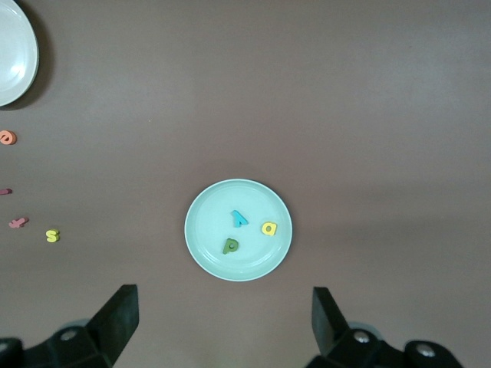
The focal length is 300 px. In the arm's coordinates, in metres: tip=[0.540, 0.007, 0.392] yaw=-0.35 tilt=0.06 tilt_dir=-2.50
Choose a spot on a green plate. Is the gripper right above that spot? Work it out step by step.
Green plate: pixel (205, 244)
Going straight down, the gripper lands at: (245, 184)
Offset right in the picture ≈ -0.080 m
Offset up in the picture ≈ -0.119 m
Picture right, in the arm's axes = (cos(yaw), sin(yaw)) = (cos(-0.35), sin(-0.35)) = (0.939, -0.343)
Picture up, in the arm's axes = (-sin(yaw), cos(yaw)) = (0.343, 0.939)
Move = offset right * picture right + offset up * picture up = -0.080 * (0.939, -0.343) + (-0.119) * (0.343, 0.939) = (-0.116, -0.084) m
Goal = tip + move = (0.540, 0.007) + (-0.116, -0.084) = (0.424, -0.077) m
Distance to move = sqrt((-0.116)^2 + (-0.084)^2) = 0.143 m
Lined up (within 0.02 m)? 0.143 >= 0.02, so no
